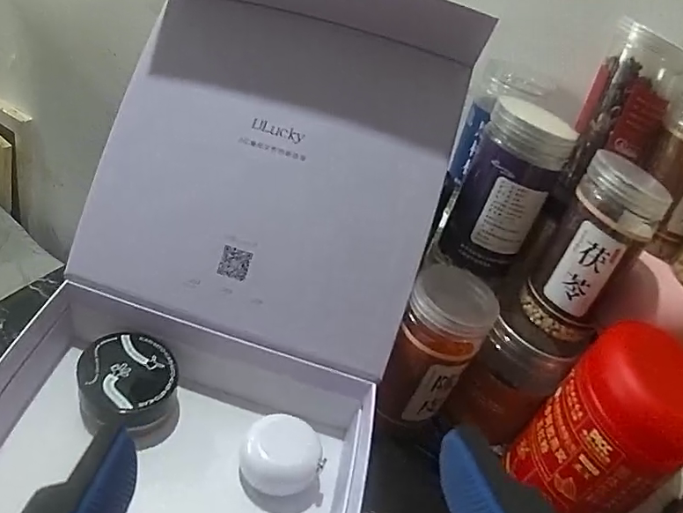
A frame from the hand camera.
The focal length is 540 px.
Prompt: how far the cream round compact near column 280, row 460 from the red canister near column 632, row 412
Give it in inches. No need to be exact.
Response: 8 in

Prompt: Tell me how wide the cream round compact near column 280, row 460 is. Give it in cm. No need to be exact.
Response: 5 cm

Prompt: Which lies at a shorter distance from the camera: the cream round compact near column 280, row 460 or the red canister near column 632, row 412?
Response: The red canister

